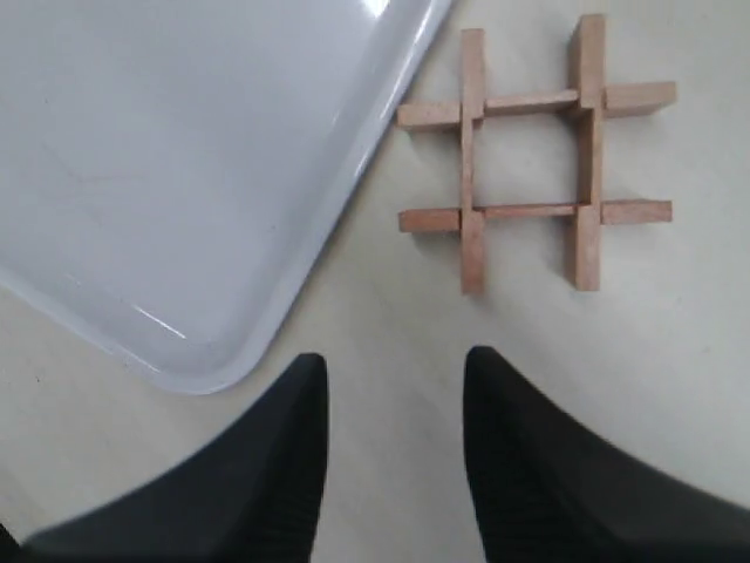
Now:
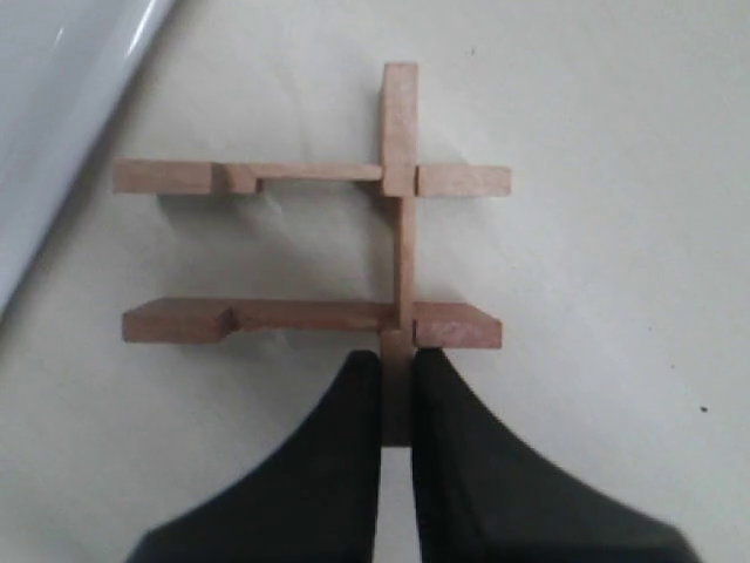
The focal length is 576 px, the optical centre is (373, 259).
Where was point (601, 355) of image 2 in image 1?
out of view
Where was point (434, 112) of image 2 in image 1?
[616, 57]
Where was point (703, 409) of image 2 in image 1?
out of view
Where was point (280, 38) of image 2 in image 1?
[501, 14]
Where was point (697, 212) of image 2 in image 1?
out of view
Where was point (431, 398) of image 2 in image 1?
on the gripper
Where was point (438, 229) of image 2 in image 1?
[619, 146]
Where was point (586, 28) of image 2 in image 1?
out of view
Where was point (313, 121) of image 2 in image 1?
[523, 71]
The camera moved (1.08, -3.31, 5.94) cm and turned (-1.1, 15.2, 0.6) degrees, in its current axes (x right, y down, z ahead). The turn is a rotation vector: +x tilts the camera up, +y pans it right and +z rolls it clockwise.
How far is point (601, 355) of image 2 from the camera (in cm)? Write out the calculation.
Match in image 1: out of view, so can't triangulate
Estimated depth ≈ 14.9 cm
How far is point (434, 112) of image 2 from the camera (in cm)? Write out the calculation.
Match in image 1: (616, 57)
Lens distortion: small
Corrected for the turn = (616, 57) rotated by (1.1, -15.2, -0.6) degrees = (450, 58)
Shift in y = 58 − 112 = -54 px
Pixels from centre = 58 − 259 = -201 px
Depth = (focal length × move down − pixels from centre × move ahead) ÷ shift = (576 × (-3.31) − (-201) × 5.94) ÷ (-54) = (-1906.56 − (-1193.94)) ÷ (-54) = -712.62 ÷ (-54) = 13.2 cm
